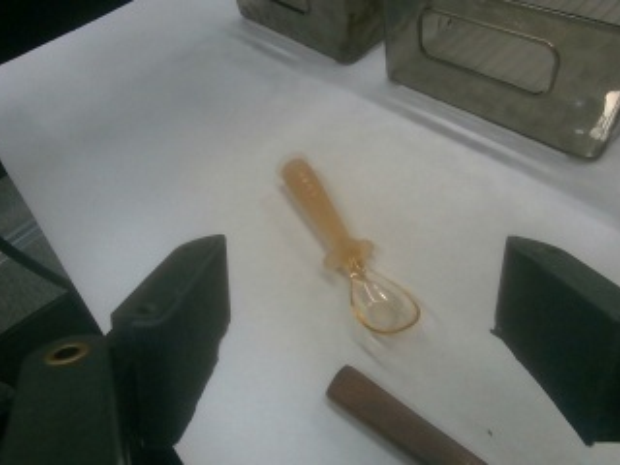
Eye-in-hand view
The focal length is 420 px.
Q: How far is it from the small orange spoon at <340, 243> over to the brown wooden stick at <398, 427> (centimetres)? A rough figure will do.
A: 9 cm
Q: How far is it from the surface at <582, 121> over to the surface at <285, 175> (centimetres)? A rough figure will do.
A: 16 cm
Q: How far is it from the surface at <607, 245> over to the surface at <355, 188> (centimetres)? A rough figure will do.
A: 13 cm
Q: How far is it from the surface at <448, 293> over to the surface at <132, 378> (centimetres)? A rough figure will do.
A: 16 cm
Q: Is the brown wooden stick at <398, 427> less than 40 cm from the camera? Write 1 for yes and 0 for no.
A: 1
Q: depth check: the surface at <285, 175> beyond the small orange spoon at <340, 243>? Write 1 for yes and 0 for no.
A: 1
